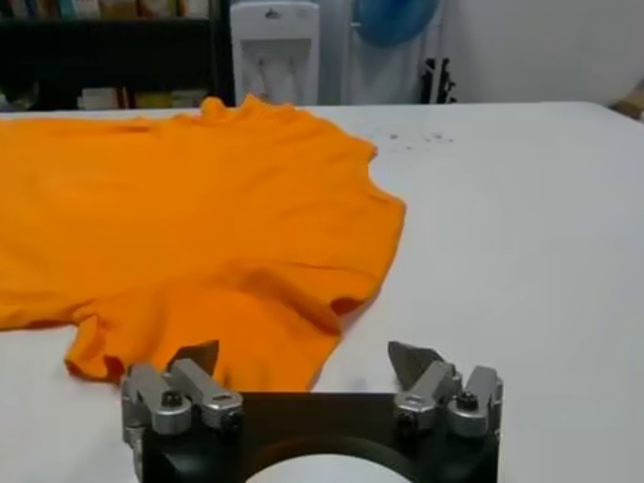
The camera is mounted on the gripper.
As for the surface at column 405, row 208 and the surface at column 216, row 21, the farther away is the surface at column 216, row 21.
The z-distance from the camera to the surface at column 328, row 233 is 34.8cm.
The surface at column 228, row 221 and the surface at column 389, row 239 are 12.9cm apart.
The image puts the surface at column 249, row 59 at a depth of 153.3cm.
Looking at the surface at column 389, row 239 and the surface at column 554, row 468, what sits nearer the lens is the surface at column 554, row 468.
In camera coordinates, the surface at column 228, row 221 has a depth of 36.2cm.
Straight-line distance, the surface at column 249, row 59 to the surface at column 328, row 233: 136.5cm.
